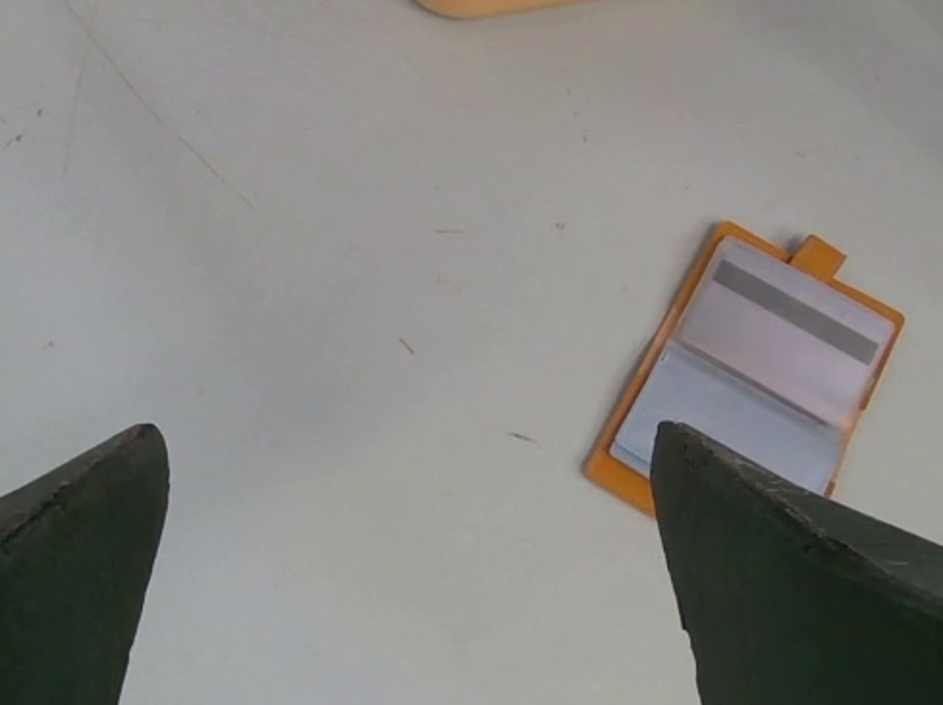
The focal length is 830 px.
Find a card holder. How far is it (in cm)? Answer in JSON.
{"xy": [772, 341], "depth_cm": 40.8}
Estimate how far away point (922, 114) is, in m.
0.468
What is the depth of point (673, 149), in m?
0.455
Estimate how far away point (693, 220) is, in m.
0.440
